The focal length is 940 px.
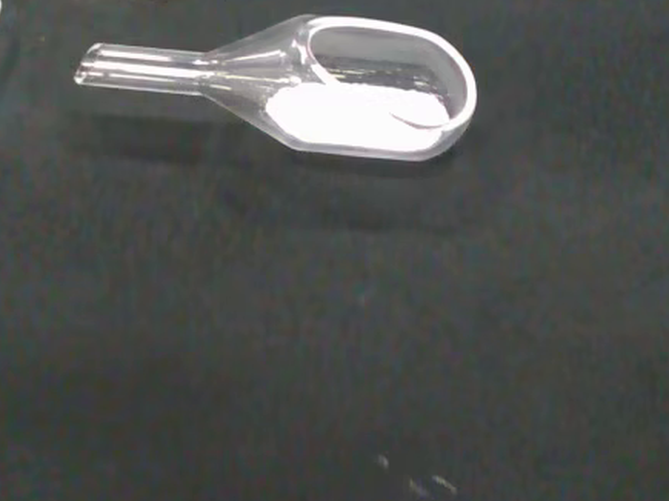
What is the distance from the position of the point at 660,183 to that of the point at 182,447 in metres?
0.143

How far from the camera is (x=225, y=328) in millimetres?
235

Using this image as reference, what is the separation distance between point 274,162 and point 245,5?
5.8cm

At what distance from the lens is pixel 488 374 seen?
227mm

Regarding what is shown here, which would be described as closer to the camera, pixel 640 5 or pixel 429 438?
pixel 429 438

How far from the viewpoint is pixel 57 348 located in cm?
23.4

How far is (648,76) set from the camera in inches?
10.64

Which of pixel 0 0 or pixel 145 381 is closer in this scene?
pixel 145 381

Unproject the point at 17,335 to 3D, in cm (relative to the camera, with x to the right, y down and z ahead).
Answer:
(-7.8, 2.1, 23.6)

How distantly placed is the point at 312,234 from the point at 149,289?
0.144 ft

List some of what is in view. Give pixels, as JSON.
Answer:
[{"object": "small clear scoop-shaped weighing funnel", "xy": [334, 91]}]

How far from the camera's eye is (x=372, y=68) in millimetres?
261

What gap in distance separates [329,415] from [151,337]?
0.049 metres

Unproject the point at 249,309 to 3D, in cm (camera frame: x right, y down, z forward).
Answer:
(-2.1, 1.5, 23.7)

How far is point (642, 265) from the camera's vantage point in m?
0.241

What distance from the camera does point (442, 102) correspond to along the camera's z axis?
0.258 metres

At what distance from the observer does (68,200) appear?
0.833ft
